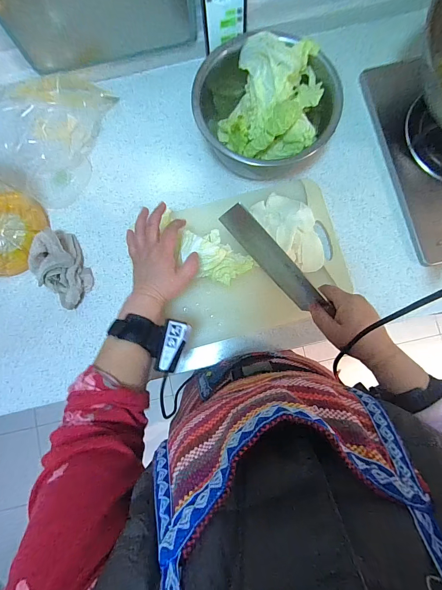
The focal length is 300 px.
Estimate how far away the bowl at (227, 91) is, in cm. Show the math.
Edges: (191, 103), (343, 103)
True span ≈ 25.7 cm
Span in the image = 343 − 191 = 152 px
Depth = focal length × true span / span in the image = 300 × 25.7 / 152 = 50.7 cm
